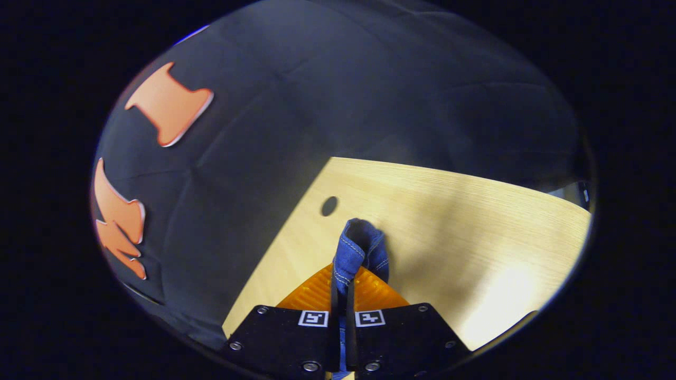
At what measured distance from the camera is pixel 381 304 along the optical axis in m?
0.078

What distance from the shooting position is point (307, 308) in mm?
75
